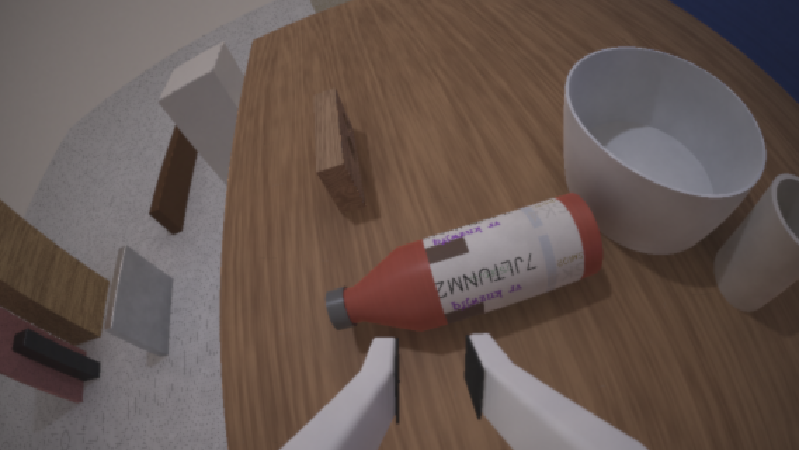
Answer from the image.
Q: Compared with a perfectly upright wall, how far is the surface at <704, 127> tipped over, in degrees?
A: 7 deg
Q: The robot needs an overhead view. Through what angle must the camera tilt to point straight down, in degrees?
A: 36 deg
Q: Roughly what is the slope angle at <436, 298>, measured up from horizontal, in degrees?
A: 46 deg
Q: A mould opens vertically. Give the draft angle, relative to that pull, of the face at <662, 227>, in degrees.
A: 6 deg
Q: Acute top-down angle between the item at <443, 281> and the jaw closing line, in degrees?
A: 11 deg
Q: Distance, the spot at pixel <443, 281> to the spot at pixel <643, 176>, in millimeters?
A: 144mm
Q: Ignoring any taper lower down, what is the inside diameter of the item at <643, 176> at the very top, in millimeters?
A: 172mm
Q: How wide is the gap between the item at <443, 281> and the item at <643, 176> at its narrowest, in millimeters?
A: 18mm
